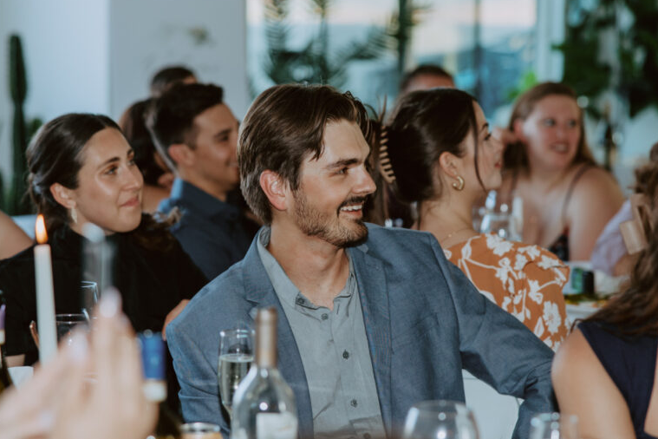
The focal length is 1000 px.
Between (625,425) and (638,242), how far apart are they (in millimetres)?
1858

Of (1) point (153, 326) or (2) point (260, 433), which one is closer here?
(2) point (260, 433)

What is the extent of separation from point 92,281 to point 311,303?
56cm

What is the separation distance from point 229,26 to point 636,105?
4107 mm

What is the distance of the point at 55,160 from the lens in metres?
3.08

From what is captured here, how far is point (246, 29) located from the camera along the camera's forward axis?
6.80m

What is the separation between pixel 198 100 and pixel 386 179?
5.02ft

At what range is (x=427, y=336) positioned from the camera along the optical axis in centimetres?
222

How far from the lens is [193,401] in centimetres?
204

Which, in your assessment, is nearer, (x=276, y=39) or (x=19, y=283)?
(x=19, y=283)

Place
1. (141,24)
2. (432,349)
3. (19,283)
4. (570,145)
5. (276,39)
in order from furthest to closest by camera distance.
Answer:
1. (276,39)
2. (141,24)
3. (570,145)
4. (19,283)
5. (432,349)

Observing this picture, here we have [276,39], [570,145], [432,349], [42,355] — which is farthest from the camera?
[276,39]

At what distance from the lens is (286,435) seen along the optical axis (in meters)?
1.40

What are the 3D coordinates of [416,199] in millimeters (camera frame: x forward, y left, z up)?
(3072, -269, 60)

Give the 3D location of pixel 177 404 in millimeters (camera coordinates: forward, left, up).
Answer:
(2813, 430, -524)

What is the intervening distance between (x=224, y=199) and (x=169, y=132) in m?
0.42

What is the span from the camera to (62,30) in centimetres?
669

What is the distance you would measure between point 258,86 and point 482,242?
213 inches

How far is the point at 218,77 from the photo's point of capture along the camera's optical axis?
6.62 m

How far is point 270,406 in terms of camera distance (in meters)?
1.42

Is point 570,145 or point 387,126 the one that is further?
point 570,145

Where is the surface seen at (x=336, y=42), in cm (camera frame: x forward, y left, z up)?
(880, -7, 155)

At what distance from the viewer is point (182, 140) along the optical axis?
4.27 m
